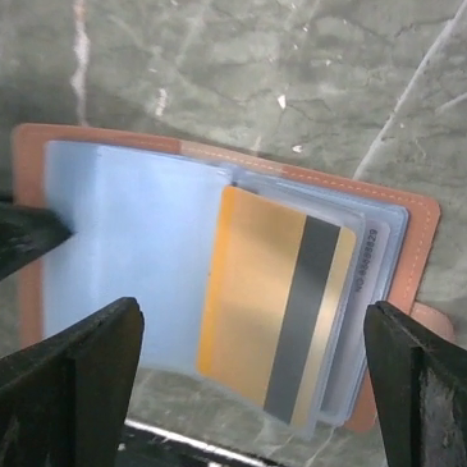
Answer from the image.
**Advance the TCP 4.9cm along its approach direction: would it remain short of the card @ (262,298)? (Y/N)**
N

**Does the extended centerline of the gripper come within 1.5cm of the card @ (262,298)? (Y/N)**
N

